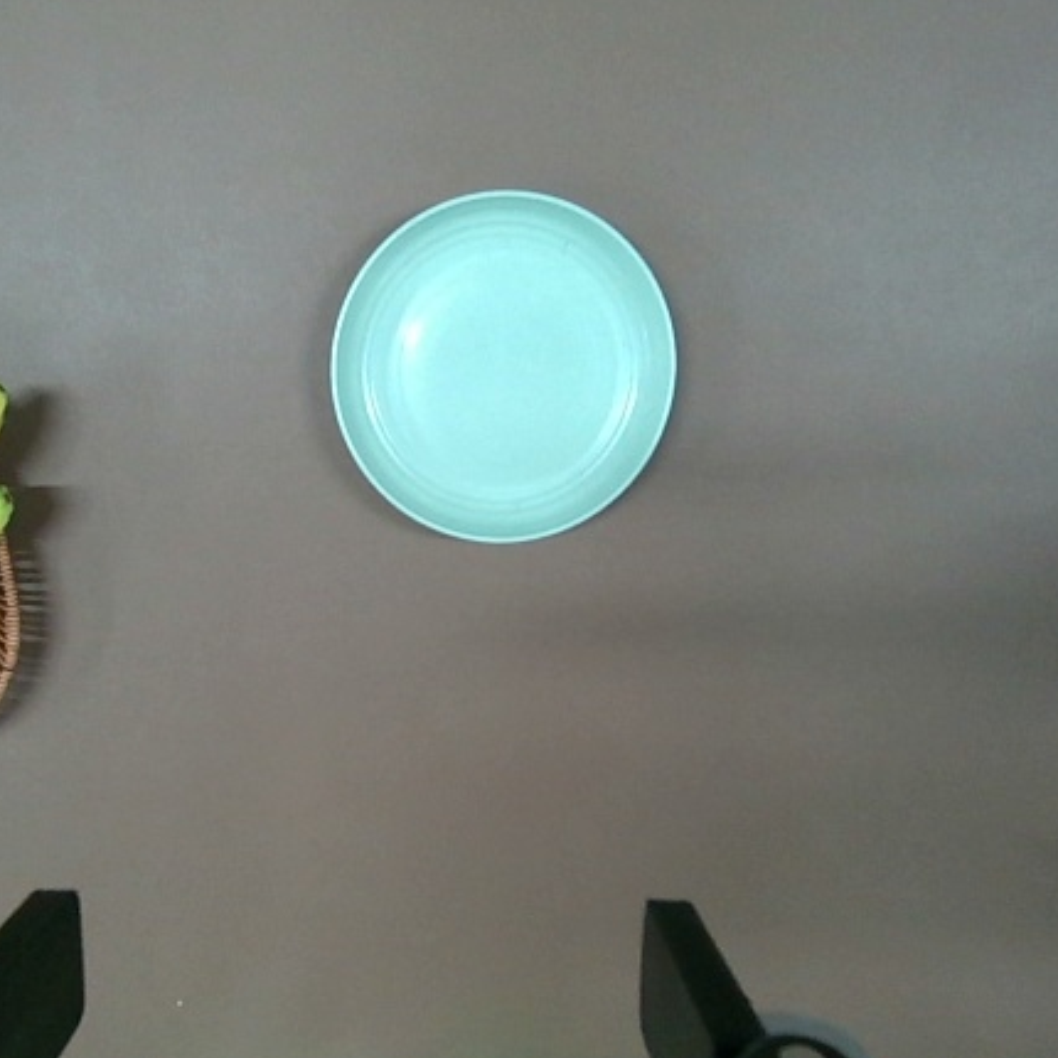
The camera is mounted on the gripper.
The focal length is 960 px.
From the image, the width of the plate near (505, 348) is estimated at 8 in.
